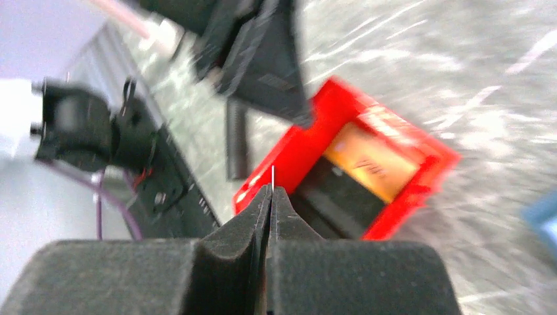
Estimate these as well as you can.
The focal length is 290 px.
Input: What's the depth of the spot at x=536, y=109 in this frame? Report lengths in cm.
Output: 24.7 cm
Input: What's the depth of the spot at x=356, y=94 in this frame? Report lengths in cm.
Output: 22.9 cm
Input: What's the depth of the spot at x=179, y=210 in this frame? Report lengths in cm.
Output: 38.2 cm
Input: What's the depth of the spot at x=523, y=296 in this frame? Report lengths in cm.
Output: 22.6 cm
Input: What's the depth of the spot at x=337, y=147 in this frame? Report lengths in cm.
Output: 30.9 cm
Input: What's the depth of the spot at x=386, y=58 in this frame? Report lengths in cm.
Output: 31.1 cm
